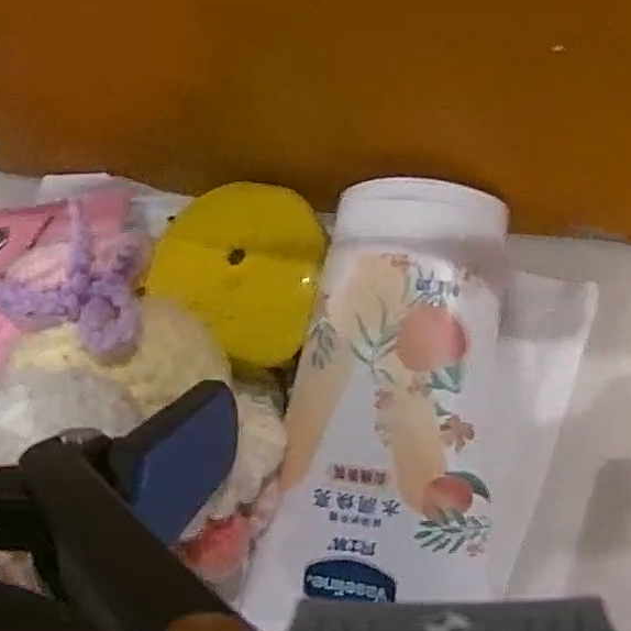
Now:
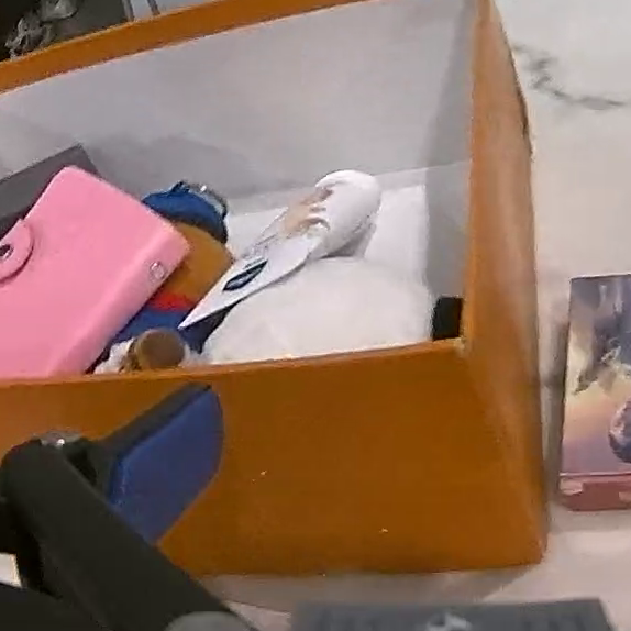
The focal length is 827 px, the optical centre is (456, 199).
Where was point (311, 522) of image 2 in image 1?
[608, 128]
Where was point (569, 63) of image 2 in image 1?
out of view
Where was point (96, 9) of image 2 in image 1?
out of view
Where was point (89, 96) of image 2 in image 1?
out of view
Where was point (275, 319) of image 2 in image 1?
out of view
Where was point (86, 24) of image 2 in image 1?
out of view
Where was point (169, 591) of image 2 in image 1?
on the gripper
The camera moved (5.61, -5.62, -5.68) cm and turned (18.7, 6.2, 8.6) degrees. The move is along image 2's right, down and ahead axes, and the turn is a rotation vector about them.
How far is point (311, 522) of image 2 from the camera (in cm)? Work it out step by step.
In image 1: (608, 128)
Lens distortion: too large to triangulate
Depth ~ 22.1 cm
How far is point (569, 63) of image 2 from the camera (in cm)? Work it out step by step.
In image 1: out of view, so can't triangulate
Depth ~ 45.1 cm
